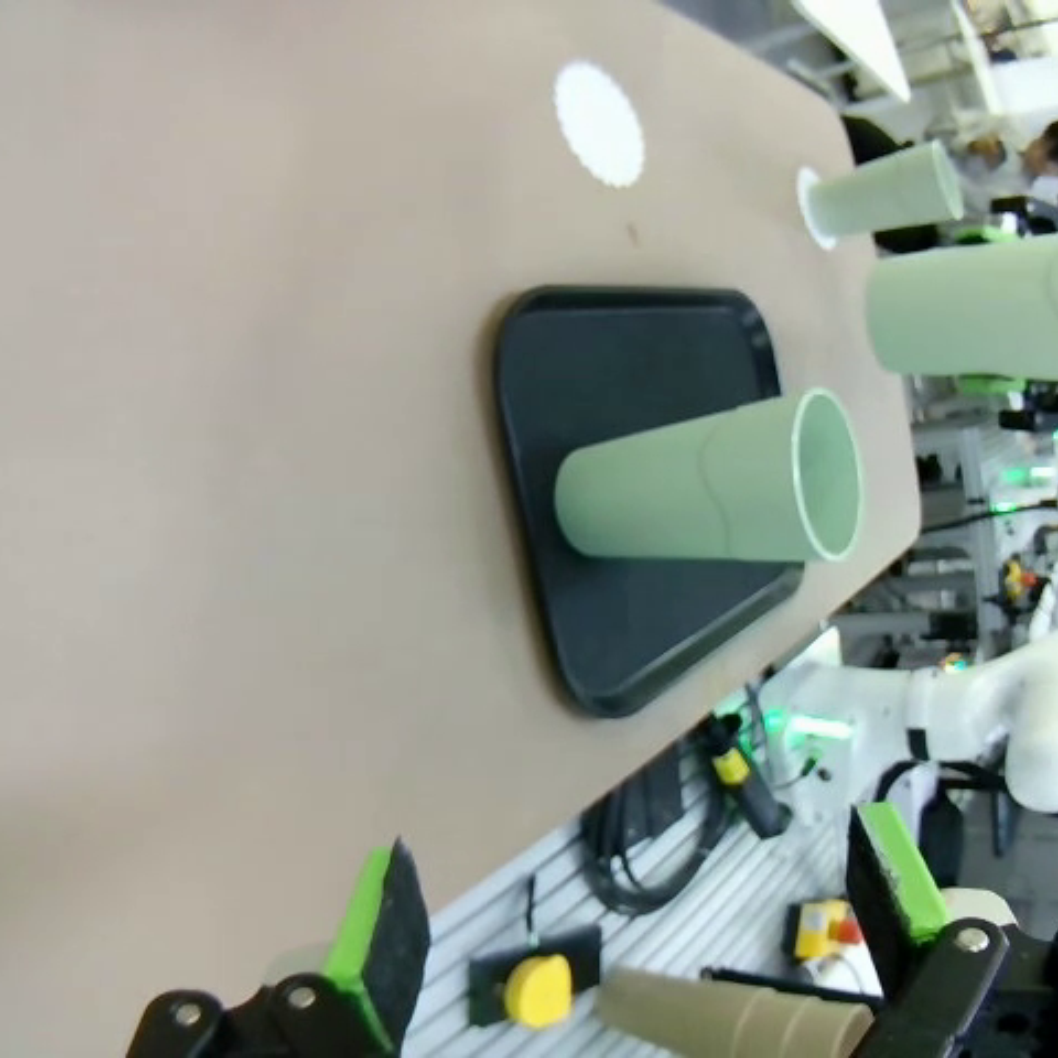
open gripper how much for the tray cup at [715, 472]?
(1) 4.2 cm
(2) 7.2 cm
2
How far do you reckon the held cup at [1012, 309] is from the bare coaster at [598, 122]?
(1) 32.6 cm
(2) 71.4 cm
1
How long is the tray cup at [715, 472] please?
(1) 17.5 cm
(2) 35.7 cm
1
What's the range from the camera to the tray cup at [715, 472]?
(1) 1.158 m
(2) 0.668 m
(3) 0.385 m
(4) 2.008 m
3
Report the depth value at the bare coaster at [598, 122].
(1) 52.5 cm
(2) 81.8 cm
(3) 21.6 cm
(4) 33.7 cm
1
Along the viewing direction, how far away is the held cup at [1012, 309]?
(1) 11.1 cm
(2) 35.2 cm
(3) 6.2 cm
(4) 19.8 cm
2
